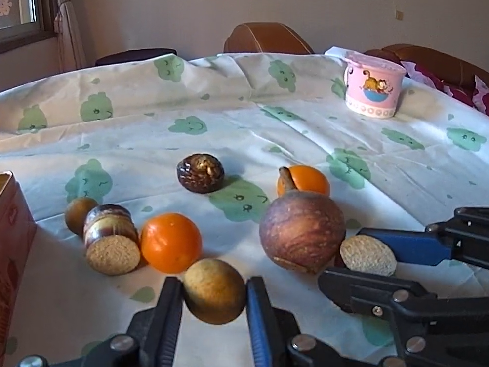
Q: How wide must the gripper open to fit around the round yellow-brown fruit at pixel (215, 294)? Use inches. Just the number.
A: 0.9
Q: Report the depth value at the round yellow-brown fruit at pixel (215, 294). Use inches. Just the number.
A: 4.2
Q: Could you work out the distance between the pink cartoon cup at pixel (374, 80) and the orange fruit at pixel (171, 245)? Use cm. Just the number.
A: 39.2
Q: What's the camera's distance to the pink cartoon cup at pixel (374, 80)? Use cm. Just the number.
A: 36.7
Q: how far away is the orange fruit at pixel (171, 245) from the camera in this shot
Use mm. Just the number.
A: 156
